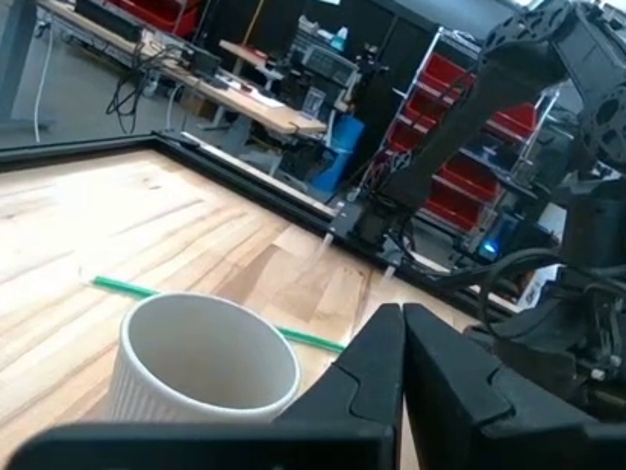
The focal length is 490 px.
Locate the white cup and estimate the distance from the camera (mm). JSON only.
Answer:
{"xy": [208, 364], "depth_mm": 265}

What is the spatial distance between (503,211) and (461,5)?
183.3 centimetres

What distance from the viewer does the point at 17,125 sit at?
2.832m

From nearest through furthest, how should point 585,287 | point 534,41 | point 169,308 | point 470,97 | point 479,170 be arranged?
1. point 169,308
2. point 585,287
3. point 534,41
4. point 470,97
5. point 479,170

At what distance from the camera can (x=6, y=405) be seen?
0.289 metres

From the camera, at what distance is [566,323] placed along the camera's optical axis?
299mm

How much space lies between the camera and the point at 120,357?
20.9cm

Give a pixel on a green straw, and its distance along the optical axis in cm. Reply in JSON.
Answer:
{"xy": [120, 287], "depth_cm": 43.3}

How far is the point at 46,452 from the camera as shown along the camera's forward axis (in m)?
0.035

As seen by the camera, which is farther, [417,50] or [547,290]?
[417,50]

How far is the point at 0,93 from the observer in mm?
2718

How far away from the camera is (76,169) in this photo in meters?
0.610

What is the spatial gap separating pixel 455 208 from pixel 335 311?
319.5 centimetres

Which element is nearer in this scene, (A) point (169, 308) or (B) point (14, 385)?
(A) point (169, 308)

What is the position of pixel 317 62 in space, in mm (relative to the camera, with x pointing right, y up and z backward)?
(37, 1067, -3079)

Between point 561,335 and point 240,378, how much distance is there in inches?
7.63

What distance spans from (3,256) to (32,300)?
5.8 cm

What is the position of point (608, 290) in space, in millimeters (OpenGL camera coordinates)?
(181, -34, -282)

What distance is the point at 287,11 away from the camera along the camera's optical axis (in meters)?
4.039
